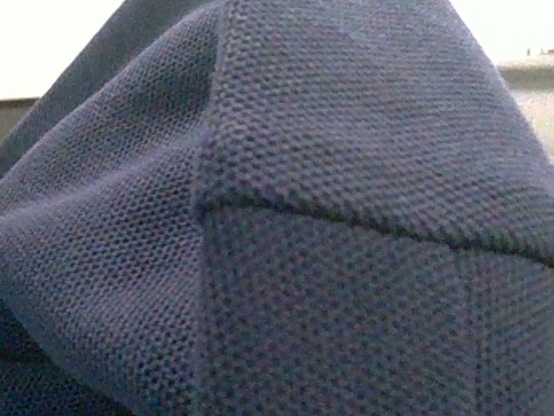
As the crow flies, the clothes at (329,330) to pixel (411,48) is 1.5 inches.
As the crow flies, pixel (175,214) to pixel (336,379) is 1.0 inches.
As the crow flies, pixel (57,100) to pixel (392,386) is 3.2 inches.
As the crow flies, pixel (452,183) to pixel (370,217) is 0.4 inches.
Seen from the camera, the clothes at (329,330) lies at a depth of 2.3 inches.
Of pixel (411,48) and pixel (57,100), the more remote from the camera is pixel (57,100).
